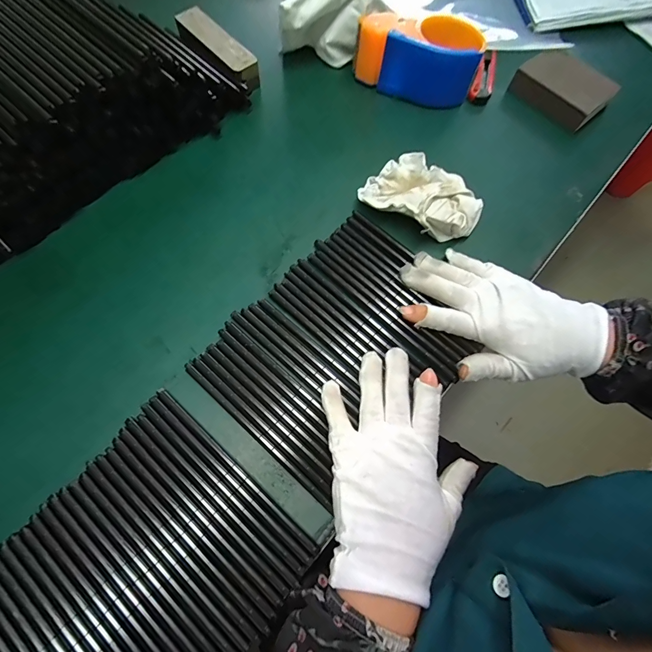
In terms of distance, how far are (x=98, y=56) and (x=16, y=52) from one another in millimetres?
70

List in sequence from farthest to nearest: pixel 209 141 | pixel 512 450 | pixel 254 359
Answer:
pixel 512 450 > pixel 209 141 > pixel 254 359

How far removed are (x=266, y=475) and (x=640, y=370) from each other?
297mm

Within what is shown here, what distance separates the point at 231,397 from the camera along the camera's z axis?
30.0 centimetres

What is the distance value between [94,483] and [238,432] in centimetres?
11.0

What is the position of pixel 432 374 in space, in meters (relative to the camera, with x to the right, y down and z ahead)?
(0.086, 0.039, 0.296)

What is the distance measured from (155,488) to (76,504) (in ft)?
0.19

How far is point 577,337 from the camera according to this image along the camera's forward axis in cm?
29.4

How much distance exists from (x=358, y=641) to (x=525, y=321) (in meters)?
0.25

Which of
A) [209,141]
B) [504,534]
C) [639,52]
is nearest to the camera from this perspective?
[504,534]

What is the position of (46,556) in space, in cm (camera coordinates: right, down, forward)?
(-19.7, 16.2, 25.8)

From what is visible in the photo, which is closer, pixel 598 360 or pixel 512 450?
pixel 598 360

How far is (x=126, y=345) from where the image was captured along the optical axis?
32.0 cm

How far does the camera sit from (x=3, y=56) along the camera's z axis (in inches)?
12.45

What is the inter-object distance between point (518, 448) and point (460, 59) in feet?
3.30

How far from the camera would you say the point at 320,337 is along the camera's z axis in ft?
1.05

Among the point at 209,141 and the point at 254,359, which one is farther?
the point at 209,141

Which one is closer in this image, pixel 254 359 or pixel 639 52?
pixel 254 359

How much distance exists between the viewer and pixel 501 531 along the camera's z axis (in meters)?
0.24

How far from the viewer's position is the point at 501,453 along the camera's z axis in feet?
3.51

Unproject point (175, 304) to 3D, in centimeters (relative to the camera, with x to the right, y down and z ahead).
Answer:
(-13.6, -1.9, 33.1)

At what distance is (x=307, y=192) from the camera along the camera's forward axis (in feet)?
1.25

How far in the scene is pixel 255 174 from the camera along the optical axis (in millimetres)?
391
